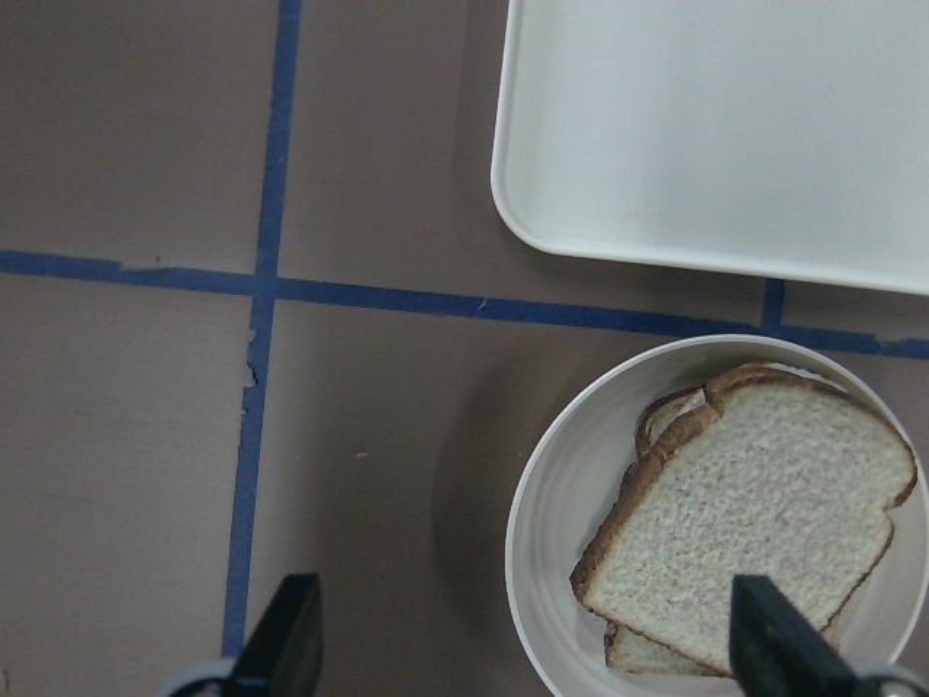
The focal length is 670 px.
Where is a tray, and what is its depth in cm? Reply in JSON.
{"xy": [741, 137], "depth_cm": 28.8}
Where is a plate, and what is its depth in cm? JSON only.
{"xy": [569, 485], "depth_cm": 28.6}
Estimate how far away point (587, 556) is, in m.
0.27
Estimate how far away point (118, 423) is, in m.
0.28
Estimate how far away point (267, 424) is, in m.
0.28
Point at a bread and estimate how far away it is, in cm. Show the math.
Location: (775, 479)
Endpoints: (678, 651), (828, 384)
Span in pixels = √((828 - 678)² + (651 - 384)²) = 306 px
True span ≈ 12.1 cm
Distance = focal length · true span / span in pixels = 670 · 12.1 / 306 = 26.5 cm
